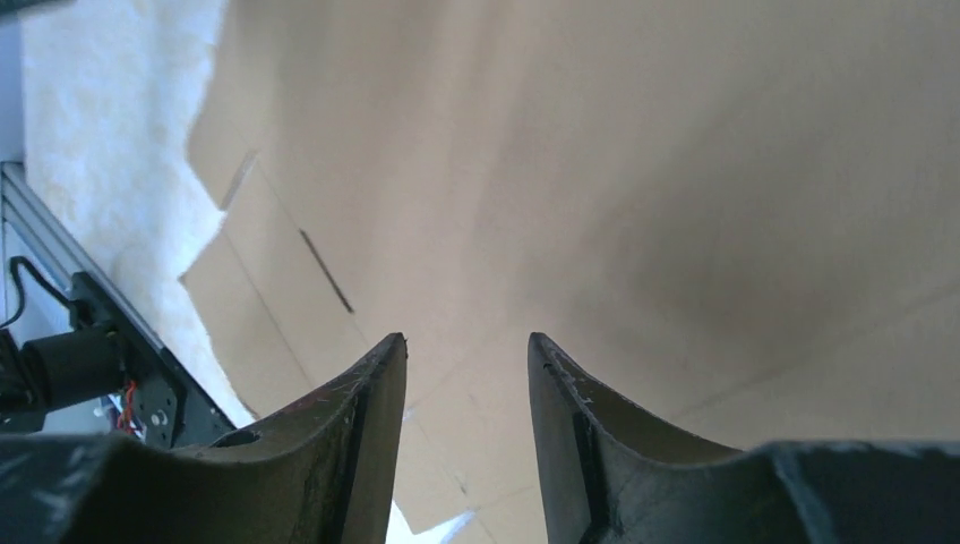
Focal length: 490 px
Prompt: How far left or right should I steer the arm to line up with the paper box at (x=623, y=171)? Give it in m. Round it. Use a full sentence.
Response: In the left-right direction, the paper box at (x=623, y=171) is displaced from the claw by 0.06 m right.

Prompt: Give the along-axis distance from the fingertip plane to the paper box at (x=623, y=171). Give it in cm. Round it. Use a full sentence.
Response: The along-axis distance from the fingertips to the paper box at (x=623, y=171) works out to 7 cm.

